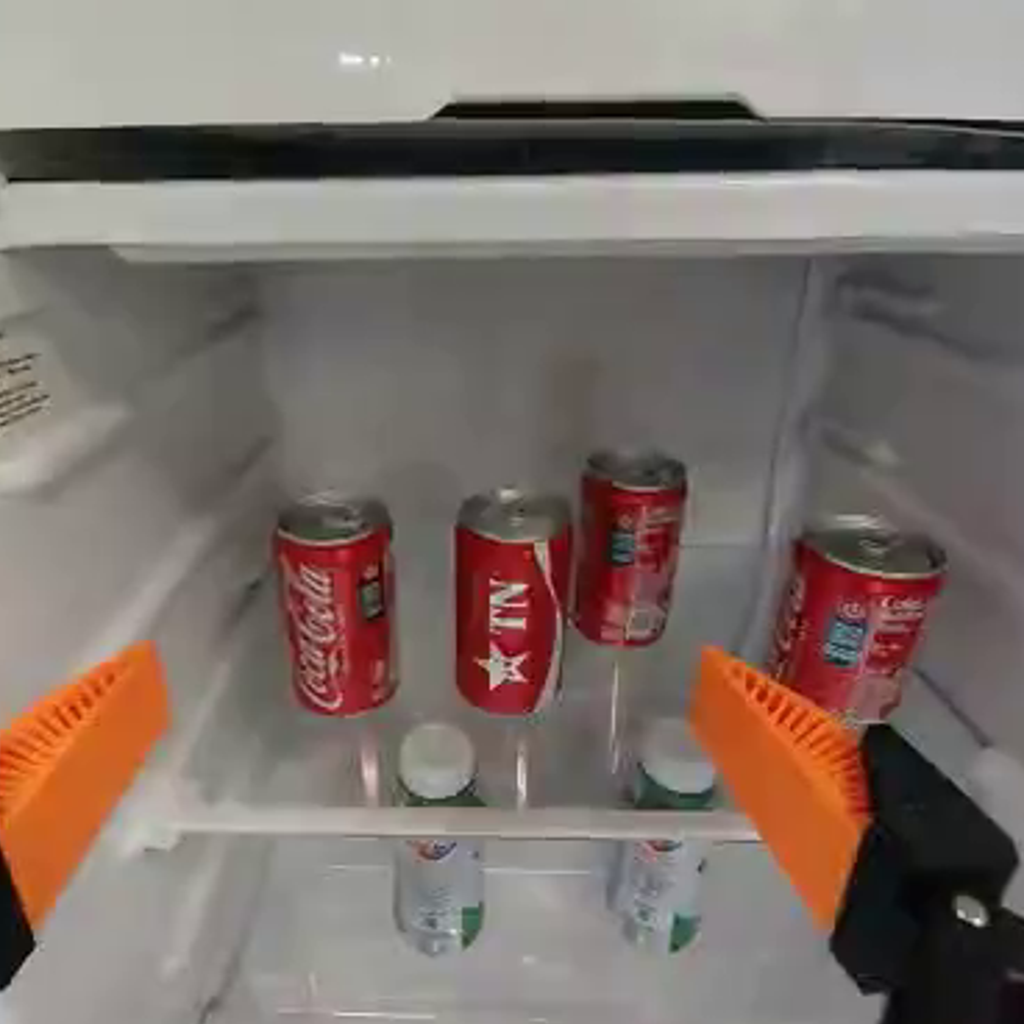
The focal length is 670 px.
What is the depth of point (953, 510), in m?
0.336
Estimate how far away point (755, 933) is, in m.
0.407
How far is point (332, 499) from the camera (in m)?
0.336
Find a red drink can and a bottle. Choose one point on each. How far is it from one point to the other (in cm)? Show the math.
Red drink can: at (513, 538), depth ≈ 29.9 cm
Bottle: at (441, 872), depth ≈ 37.3 cm
Offset in the image plane ≈ 19.3 cm
Depth offset = 37.3 - 29.9 = 7.4 cm
Total distance = √(offset in the image plane² + depth offset²) = √(19.3² + 7.4²) = 20.7 cm
